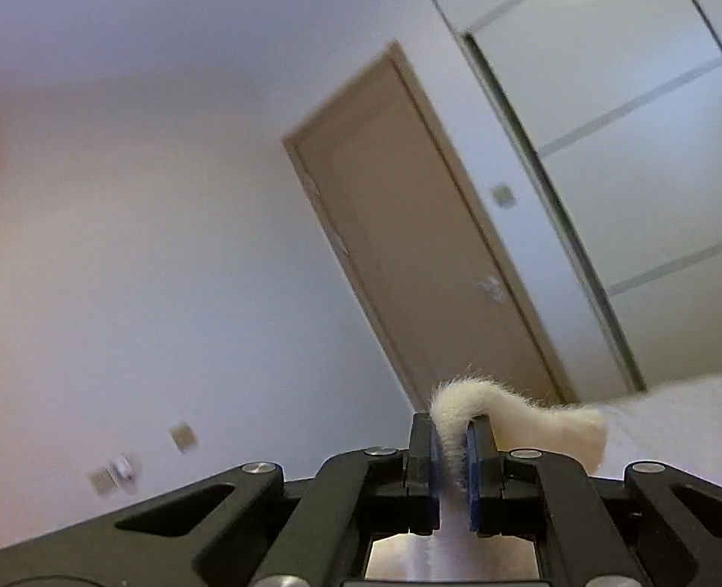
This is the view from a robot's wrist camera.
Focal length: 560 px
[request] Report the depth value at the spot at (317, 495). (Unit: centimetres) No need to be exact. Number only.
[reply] 8
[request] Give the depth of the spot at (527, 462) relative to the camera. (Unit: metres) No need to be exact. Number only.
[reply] 0.09
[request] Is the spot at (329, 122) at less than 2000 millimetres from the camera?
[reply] No.
